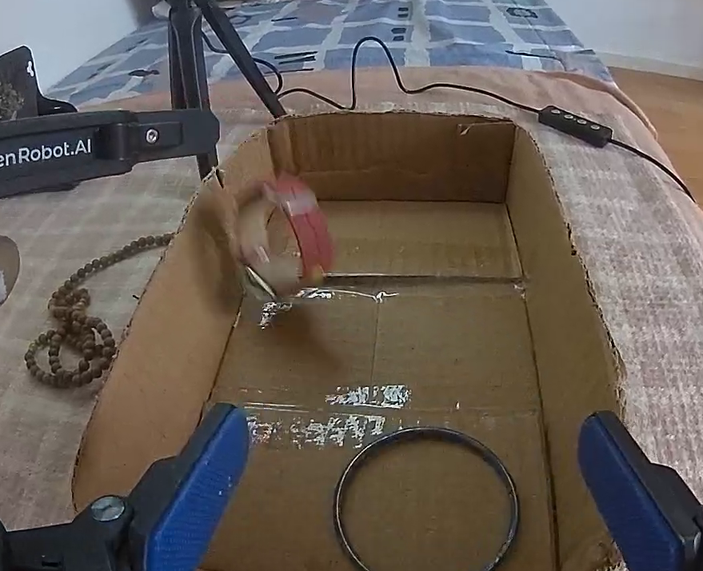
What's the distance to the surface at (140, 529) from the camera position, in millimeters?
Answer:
71 millimeters.
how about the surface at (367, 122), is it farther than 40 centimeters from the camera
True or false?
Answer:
False.
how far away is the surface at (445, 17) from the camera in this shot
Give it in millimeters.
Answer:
774 millimeters.
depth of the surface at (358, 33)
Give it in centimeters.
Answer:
73.6 centimeters.
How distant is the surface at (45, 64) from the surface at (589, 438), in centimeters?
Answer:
109.9 centimeters.
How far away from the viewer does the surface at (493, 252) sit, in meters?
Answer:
0.274 meters.
